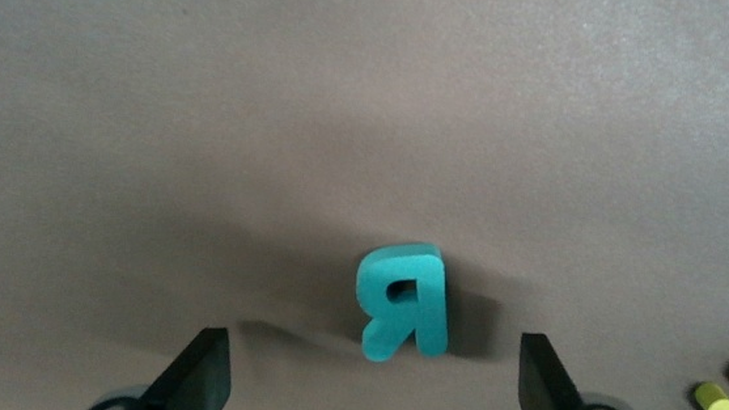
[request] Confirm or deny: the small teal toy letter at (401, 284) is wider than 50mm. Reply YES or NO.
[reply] NO
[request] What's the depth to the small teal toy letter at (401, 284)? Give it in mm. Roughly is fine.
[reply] 146
